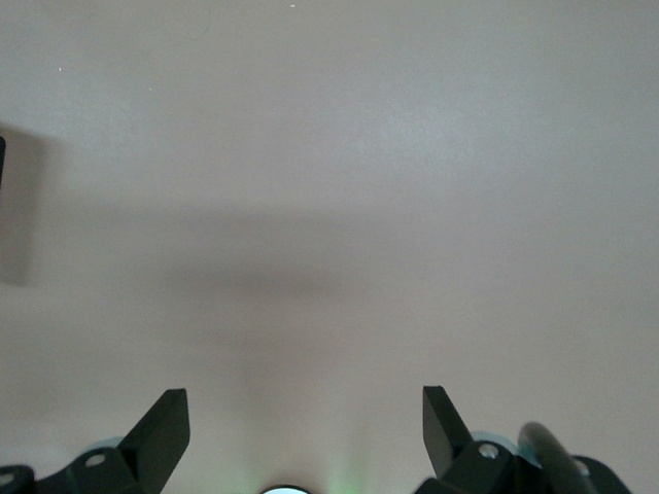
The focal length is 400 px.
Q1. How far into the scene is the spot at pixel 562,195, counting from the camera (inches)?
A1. Approximately 22.8 in.

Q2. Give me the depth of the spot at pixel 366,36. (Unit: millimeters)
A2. Approximately 555 mm.

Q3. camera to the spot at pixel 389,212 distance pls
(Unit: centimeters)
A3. Approximately 60.1 cm.

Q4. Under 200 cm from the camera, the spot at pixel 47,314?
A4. Yes.

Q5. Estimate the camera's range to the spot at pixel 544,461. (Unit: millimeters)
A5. Approximately 104 mm.

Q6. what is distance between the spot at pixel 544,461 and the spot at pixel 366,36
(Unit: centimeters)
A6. Approximately 57.3 cm.

